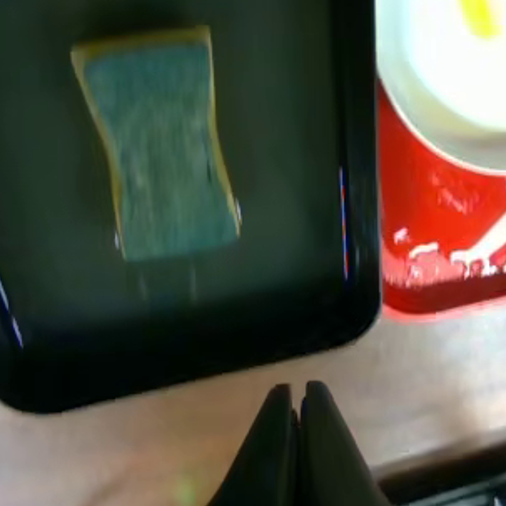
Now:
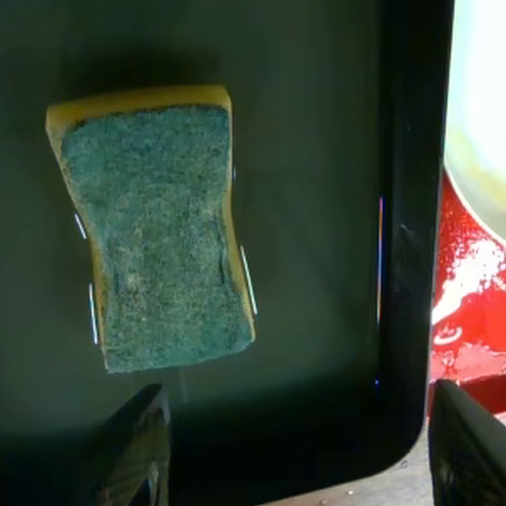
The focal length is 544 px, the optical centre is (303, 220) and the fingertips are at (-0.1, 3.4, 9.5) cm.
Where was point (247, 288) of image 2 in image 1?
[230, 188]
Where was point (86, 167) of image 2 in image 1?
[103, 91]
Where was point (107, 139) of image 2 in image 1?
[118, 69]
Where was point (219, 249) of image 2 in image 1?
[207, 156]
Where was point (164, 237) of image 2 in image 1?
[164, 147]
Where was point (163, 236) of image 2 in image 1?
[162, 146]
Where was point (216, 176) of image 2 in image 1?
[202, 97]
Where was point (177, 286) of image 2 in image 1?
[176, 186]
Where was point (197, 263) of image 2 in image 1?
[190, 167]
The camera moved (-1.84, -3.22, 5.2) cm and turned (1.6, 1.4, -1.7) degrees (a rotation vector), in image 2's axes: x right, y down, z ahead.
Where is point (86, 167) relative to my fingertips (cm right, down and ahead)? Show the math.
Same point in image 1: (103, 91)
Lens distortion: small
Without the rotation = (103, 91) rotated by (-1.6, -1.4, 1.7) degrees = (93, 100)
Disparity in y = 100 - 167 = -67 px
Pixels from centre = 100 - 220 = -120 px
Depth = (focal length · move down - pixels from centre · move ahead) / disparity = (544 · (-3.22) - (-120) · 5.2) / (-67) = (-1751.68 - (-624)) / (-67) = -1127.68 / (-67) = 16.8 cm
Right of the camera = (x - centre x) · depth / focal length = (86 - 303) · 16.8 / 544 = -6.7 cm
Down from the camera = (y - centre y) · depth / focal length = (167 - 220) · 16.8 / 544 = -1.6 cm
Offset = (right, down, depth) - fingertips = (-6.7, -1.6, 16.8) - (-0.1, 3.4, 9.5) = (-6.6, -5.0, 7.3) cm
Between the fingers? no
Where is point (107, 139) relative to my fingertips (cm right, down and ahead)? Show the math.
Same point in image 1: (118, 69)
Lens distortion: small
Without the rotation = (118, 69) rotated by (-1.6, -1.4, 1.7) degrees = (109, 78)
Disparity in y = 78 - 139 = -61 px
Pixels from centre = 78 - 220 = -142 px
Depth = (focal length · move down - pixels from centre · move ahead) / disparity = (544 · (-3.22) - (-142) · 5.2) / (-61) = (-1751.68 - (-738.4)) / (-61) = -1013.28 / (-61) = 16.6 cm
Right of the camera = (x - centre x) · depth / focal length = (107 - 303) · 16.6 / 544 = -6.0 cm
Down from the camera = (y - centre y) · depth / focal length = (139 - 220) · 16.6 / 544 = -2.5 cm
Offset = (right, down, depth) - fingertips = (-6.0, -2.5, 16.6) - (-0.1, 3.4, 9.5) = (-5.9, -5.9, 7.1) cm
Between the fingers? no
